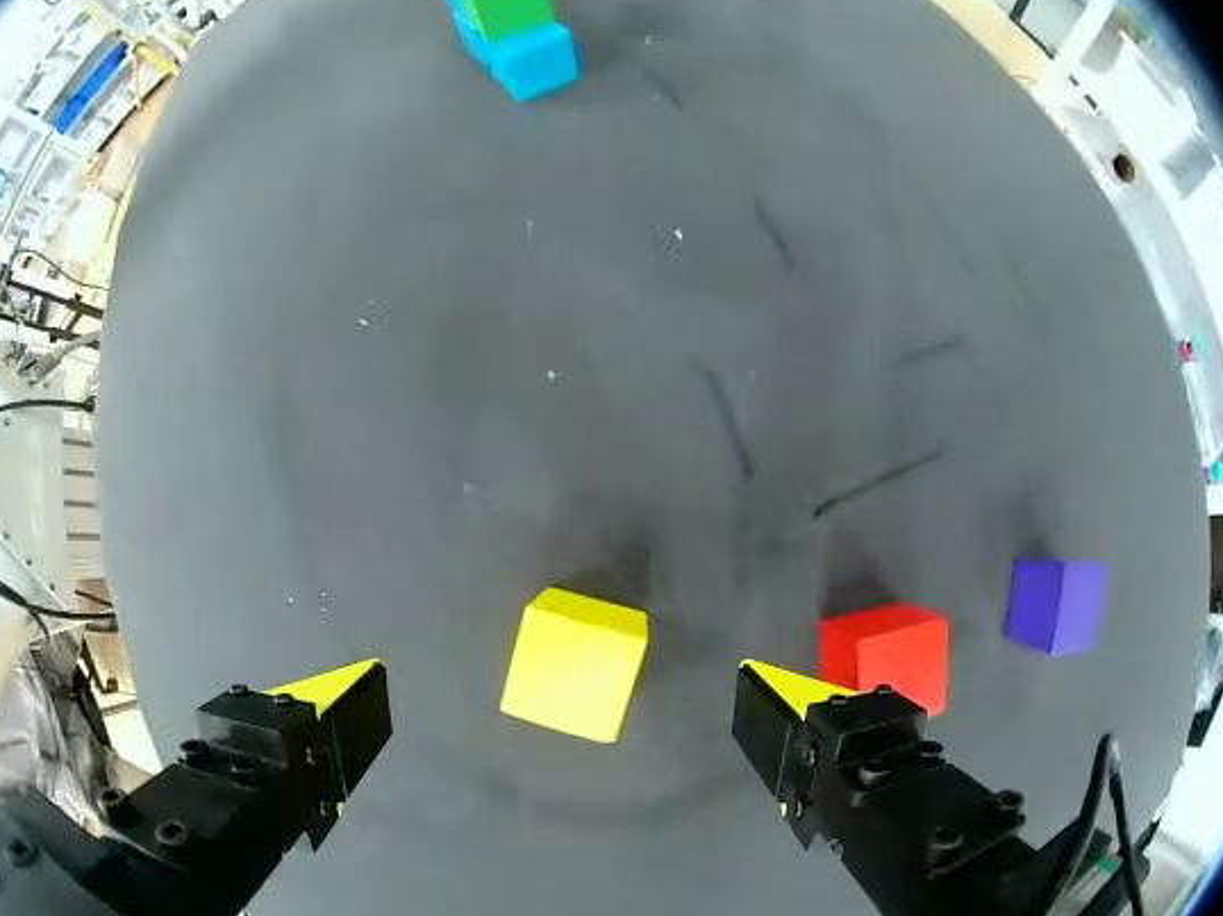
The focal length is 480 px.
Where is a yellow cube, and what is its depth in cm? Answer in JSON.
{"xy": [580, 646], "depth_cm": 11.1}
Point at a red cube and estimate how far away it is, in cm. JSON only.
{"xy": [899, 646], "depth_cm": 9.8}
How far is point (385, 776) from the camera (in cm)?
15.2
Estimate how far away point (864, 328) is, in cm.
13.2
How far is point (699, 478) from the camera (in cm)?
13.9
